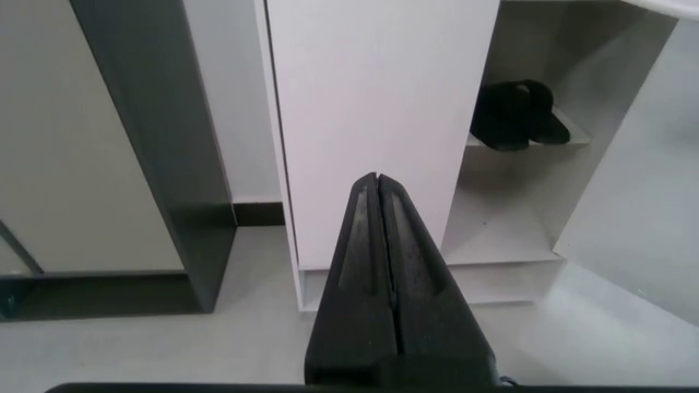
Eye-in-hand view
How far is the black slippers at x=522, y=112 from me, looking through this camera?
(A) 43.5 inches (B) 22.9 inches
B

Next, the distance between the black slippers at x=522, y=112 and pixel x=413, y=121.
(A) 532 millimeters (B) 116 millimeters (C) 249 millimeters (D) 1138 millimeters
C

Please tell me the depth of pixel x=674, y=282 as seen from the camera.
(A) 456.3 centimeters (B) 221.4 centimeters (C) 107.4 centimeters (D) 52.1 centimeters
D

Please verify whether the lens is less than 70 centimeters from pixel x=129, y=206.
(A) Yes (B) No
A

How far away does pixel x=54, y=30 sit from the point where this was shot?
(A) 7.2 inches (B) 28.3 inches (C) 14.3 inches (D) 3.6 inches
C

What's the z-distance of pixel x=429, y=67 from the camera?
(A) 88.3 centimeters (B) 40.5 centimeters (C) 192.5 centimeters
B

